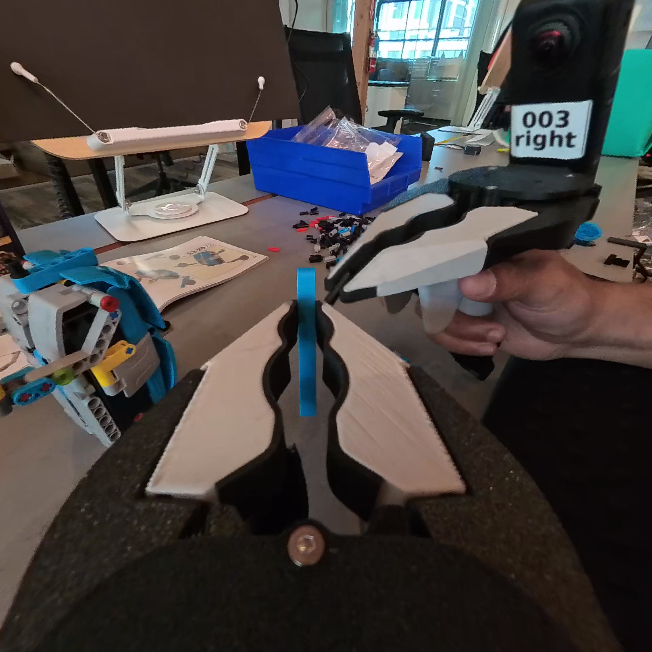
Estimate how far from the lens point column 160, row 57 is.

Close to 41.3 cm.

Checking: how far is point column 85, row 461 from my camera right now?

Somewhere near 20.1 cm.

Depth of point column 617, row 367 from the viewer?

Around 26.6 cm.

Between the thin blue beam located at column 307, row 367 and the blue bin located at column 326, row 174, how far is it?

About 51.0 cm.

Work out which of the grey table located at column 8, row 513 and the blue bin located at column 326, row 174 is closer to the camera.

That's the grey table.

Which is at less depth: point column 454, row 188 or the thin blue beam located at column 307, row 367?

The thin blue beam located at column 307, row 367 is the nearer one.

Depth difference? point column 301, row 253 vs. point column 380, row 579.

Point column 301, row 253 sits 41.3 cm further back.

